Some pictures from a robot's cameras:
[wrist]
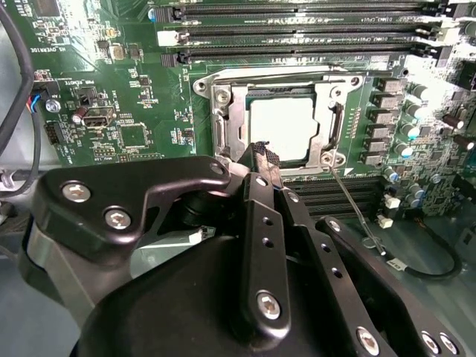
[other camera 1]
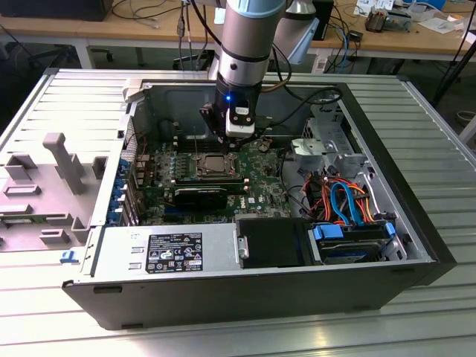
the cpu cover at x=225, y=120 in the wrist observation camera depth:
18.0 cm
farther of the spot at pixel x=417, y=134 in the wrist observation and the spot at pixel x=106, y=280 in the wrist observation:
The spot at pixel x=417, y=134 in the wrist observation
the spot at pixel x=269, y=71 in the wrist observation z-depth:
17.0 cm
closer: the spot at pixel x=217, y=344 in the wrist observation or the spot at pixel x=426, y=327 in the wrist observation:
The spot at pixel x=217, y=344 in the wrist observation
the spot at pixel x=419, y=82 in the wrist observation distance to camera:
18.4 cm
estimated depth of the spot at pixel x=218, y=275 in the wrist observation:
7.6 cm
